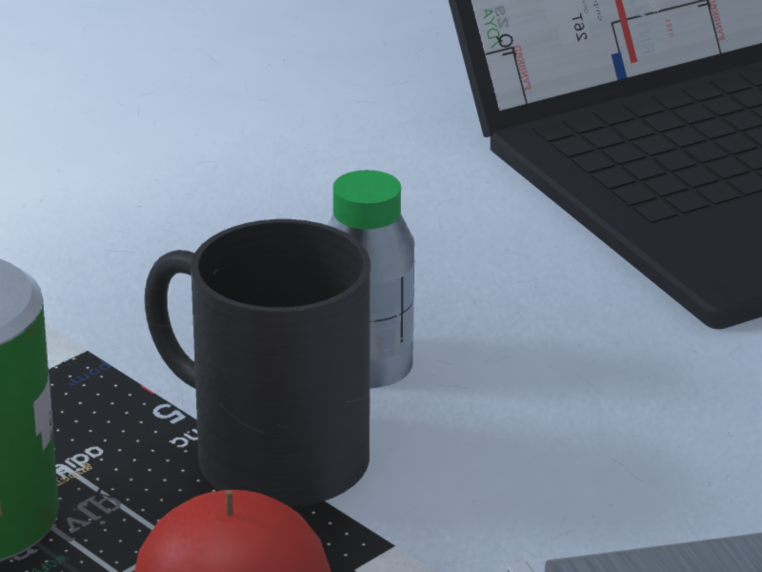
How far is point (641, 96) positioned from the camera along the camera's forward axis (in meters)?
1.360

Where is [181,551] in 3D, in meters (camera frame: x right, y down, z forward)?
(-0.074, 0.098, 0.932)

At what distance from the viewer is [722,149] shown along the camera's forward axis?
1310 millimetres

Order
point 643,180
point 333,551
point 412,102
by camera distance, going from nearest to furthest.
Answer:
point 333,551
point 643,180
point 412,102

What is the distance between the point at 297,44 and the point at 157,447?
0.402 m

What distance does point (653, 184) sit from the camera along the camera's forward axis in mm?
1276

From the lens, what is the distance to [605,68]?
4.445ft

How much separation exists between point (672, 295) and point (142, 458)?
275 mm

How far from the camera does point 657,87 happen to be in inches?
53.87

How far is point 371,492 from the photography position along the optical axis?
3.522 feet

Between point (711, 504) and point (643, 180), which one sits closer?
point (711, 504)

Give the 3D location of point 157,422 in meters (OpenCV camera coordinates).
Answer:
(-0.098, 0.060, 1.115)

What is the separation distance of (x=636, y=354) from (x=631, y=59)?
0.249 metres

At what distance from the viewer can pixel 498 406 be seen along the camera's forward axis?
3.704ft

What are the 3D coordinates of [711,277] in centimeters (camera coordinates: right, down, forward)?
(15.7, -0.4, 120.1)

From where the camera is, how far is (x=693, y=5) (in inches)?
54.34

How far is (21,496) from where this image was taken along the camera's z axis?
1015 millimetres

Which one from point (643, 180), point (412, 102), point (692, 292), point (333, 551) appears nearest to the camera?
point (333, 551)

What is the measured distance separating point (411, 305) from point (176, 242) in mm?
165

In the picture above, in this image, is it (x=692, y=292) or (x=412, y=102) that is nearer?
(x=692, y=292)

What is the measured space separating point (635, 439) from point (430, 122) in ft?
1.007

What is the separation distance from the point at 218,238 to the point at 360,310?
0.071 m
